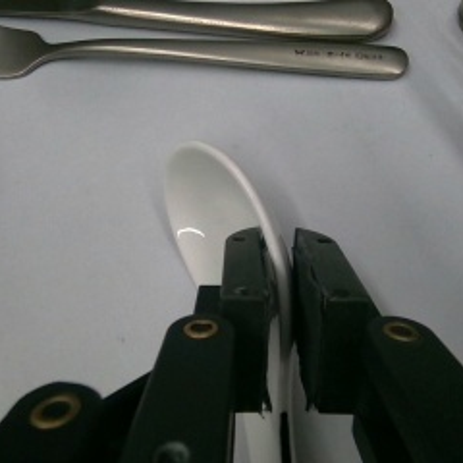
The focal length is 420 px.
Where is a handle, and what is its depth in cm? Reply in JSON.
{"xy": [342, 60], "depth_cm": 14.0}
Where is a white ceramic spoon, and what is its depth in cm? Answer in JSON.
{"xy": [217, 218], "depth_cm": 11.0}
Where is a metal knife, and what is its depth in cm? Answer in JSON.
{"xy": [326, 20], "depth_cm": 14.6}
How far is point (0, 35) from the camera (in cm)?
15.8
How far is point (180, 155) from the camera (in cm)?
11.6
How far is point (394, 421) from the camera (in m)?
0.056
